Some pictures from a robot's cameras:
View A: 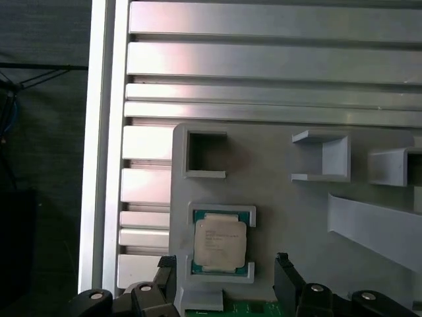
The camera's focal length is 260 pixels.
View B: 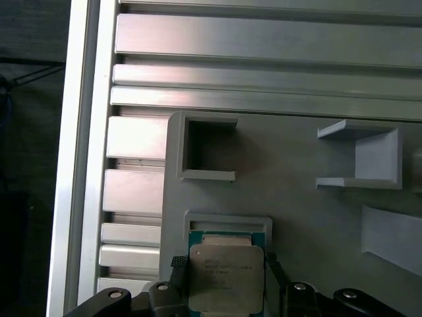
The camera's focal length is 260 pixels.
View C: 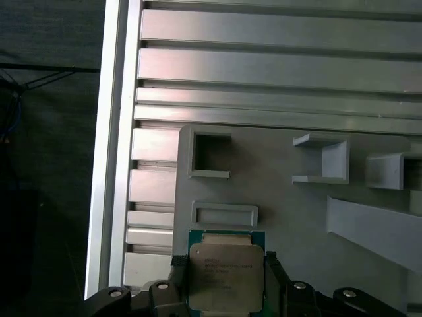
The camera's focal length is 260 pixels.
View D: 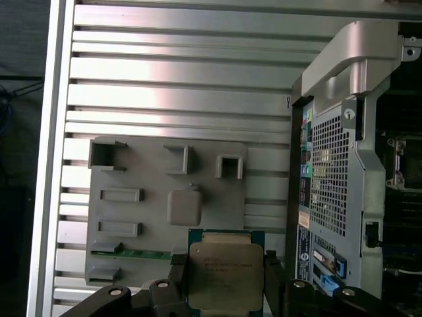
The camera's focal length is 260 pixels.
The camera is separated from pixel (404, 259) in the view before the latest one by 0.146 meters.
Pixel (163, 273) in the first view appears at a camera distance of 0.122 meters.
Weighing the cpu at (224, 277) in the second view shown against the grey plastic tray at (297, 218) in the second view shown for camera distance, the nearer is the cpu.
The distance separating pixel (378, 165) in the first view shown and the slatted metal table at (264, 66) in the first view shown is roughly 0.132 meters.
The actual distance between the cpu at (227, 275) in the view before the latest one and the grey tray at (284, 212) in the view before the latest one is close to 0.112 meters.
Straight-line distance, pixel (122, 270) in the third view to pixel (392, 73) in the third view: 0.323 meters.
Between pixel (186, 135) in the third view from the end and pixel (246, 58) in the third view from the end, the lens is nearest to pixel (186, 135) in the third view from the end.
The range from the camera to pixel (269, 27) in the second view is 0.197 meters.
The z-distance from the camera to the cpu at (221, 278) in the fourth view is 0.148 meters.
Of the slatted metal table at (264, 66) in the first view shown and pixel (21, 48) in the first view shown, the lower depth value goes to the slatted metal table at (264, 66) in the first view shown.
